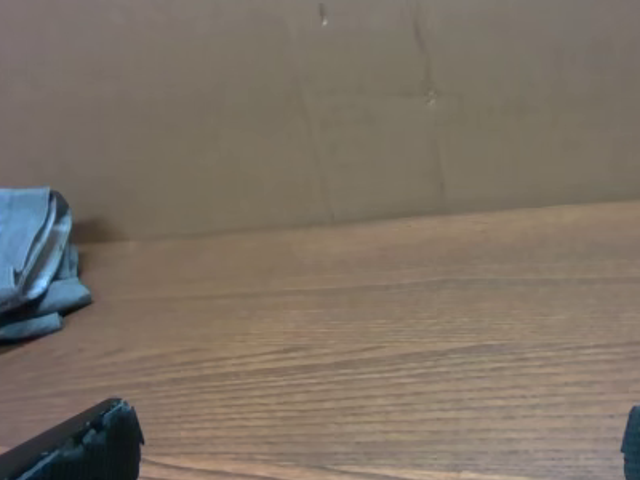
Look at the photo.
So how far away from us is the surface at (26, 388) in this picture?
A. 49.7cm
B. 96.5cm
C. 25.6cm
A
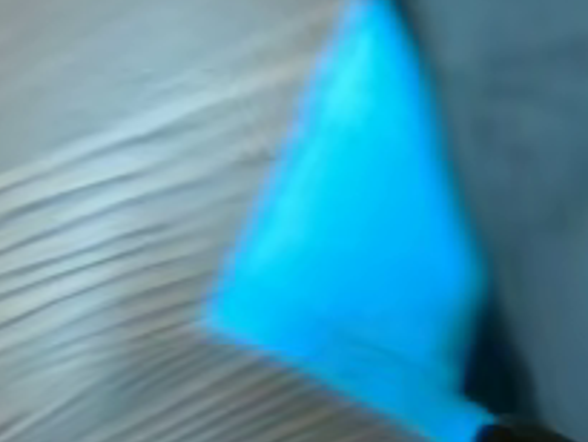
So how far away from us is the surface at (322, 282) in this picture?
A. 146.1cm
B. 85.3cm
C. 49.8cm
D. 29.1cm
D
